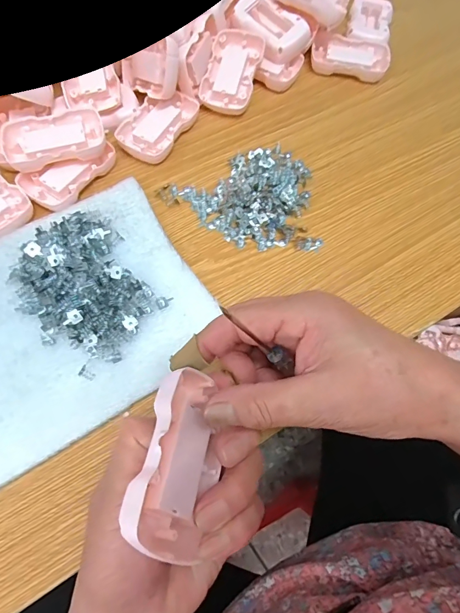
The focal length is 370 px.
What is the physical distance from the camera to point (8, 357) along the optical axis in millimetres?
281

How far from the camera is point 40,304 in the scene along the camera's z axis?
285 mm

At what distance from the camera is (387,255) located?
0.34 m

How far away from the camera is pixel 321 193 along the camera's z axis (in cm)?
36.6

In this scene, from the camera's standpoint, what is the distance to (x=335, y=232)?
34.8 cm

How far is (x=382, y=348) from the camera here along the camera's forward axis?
17.9 cm

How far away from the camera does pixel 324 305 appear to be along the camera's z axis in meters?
0.19

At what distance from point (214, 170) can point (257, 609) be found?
1.279ft

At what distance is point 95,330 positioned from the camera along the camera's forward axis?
0.28 m

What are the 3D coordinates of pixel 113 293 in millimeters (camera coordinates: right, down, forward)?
(-91, -10, 289)

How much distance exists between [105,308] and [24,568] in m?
0.17

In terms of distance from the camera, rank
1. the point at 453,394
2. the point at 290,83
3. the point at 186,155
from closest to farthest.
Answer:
1. the point at 453,394
2. the point at 186,155
3. the point at 290,83

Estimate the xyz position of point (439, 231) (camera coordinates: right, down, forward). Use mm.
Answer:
(199, -72, 355)

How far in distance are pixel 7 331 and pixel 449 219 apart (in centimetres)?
40.4

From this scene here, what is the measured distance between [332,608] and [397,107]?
1.553 ft

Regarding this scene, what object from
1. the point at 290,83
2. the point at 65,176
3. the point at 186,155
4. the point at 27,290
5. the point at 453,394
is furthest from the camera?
the point at 290,83

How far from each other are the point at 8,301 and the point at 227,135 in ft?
0.87

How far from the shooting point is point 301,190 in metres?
0.36

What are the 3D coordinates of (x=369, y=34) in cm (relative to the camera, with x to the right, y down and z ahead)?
(16.7, -32.7, 44.8)

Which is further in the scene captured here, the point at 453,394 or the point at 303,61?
the point at 303,61

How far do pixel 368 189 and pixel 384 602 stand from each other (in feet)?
1.11

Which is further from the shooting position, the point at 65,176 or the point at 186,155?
the point at 186,155
